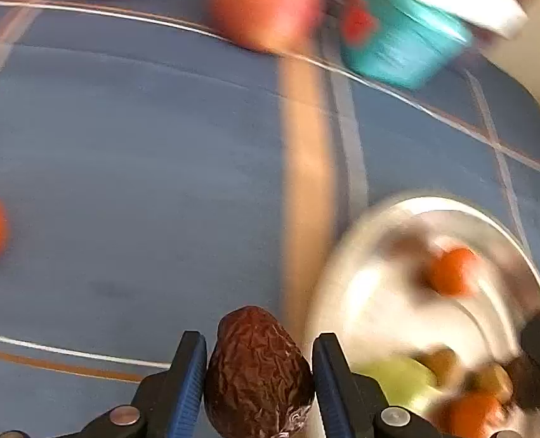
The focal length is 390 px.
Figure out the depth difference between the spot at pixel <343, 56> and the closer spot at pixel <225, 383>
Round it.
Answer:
Roughly 8 inches.
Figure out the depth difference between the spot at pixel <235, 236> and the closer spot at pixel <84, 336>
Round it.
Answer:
Roughly 2 inches.
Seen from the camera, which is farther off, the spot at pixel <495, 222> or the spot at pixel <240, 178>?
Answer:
The spot at pixel <495, 222>.
